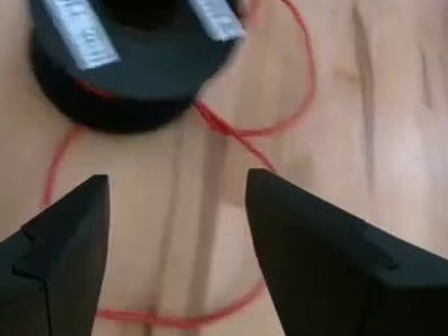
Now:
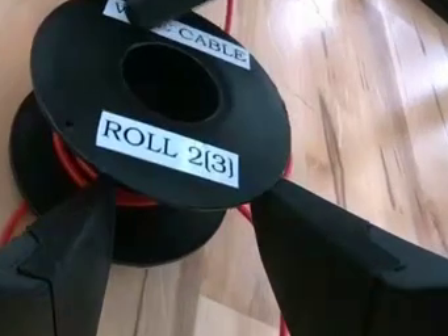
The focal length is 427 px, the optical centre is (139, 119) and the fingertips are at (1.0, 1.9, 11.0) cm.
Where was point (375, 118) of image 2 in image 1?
[418, 16]
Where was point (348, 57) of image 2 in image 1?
out of view
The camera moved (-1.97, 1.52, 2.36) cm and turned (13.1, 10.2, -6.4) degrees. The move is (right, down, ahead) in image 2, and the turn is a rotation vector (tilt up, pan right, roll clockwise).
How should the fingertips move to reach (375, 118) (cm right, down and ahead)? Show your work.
In image 1: (418, 16)
Lens distortion: small
With the camera's turn undone = (418, 16) rotated by (-13.1, -10.2, 6.4) degrees = (319, 144)
Shift in x = 319 − 375 = -56 px
Pixels from centre = 319 − 139 = 180 px
Depth = (focal length × move right − pixels from centre × move ahead) ÷ shift = (427 × (-1.97) − 180 × 2.36) ÷ (-56) = (-841.19 − 424.8) ÷ (-56) = -1265.99 ÷ (-56) = 22.6 cm
Right of the camera = (x − centre x) × depth ÷ focal length = (375 − 139) × 22.6 ÷ 427 = 12.5 cm
Down from the camera = (y − centre y) × depth ÷ focal length = (118 − 119) × 22.6 ÷ 427 = -0.1 cm
Offset = (right, down, depth) − fingertips = (12.5, -0.1, 22.6) − (1.0, 1.9, 11.0) = (11.5, -2.0, 11.6) cm
Between the fingers? no
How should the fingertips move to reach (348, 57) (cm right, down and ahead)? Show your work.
In image 1: out of view, so can't triangulate
Depth by eye ≈ 25.5 cm
Right of the camera ≈ 12.6 cm
Down from the camera ≈ -3.8 cm
Offset = (right, down, depth) − fingertips = (12.6, -3.8, 25.5) − (1.0, 1.9, 11.0) = (11.6, -5.7, 14.5) cm
Between the fingers? no
